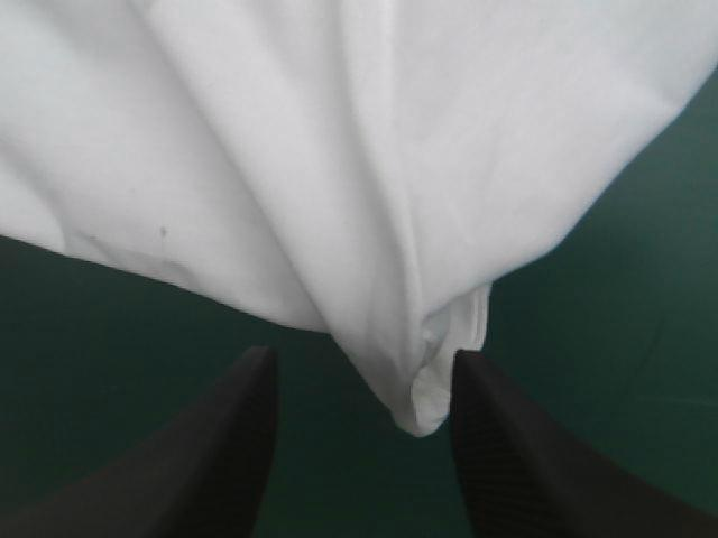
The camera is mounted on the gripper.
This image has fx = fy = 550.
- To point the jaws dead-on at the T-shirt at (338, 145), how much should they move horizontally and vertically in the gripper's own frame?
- Move 0.7 cm left and 4.4 cm up.
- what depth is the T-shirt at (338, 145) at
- I'd estimate 15.5 cm.
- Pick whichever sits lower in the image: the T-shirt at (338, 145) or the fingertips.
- The fingertips are lower in the image.
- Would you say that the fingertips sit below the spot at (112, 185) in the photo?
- Yes.
